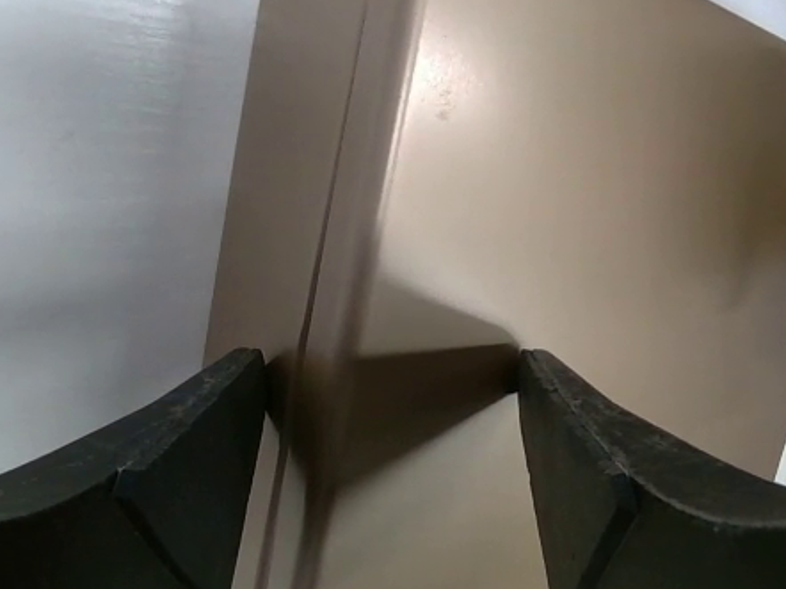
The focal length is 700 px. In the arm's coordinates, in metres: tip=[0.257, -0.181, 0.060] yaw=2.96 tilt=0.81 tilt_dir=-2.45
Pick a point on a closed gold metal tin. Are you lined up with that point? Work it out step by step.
Closed gold metal tin: pixel (555, 205)
Spot straight below the gripper: (390, 361)
Gap right in the picture ≈ 0.032 m
Gap up in the picture ≈ 0.033 m
Picture right, in the arm's axes = (cos(yaw), sin(yaw)) = (cos(2.96), sin(2.96)) = (-0.984, 0.181)
Picture up, in the arm's axes = (-sin(yaw), cos(yaw)) = (-0.181, -0.984)
Move = gap right × picture right + gap up × picture up = 0.032 × (-0.984, 0.181) + 0.033 × (-0.181, -0.984) = (-0.037, -0.027) m
Goal = tip + move = (0.257, -0.181) + (-0.037, -0.027) = (0.220, -0.208) m
Length of the move = √((-0.037)² + (-0.027)²) = 0.046 m
Lined up (within 0.02 m)? 0.046 ≥ 0.02, so no
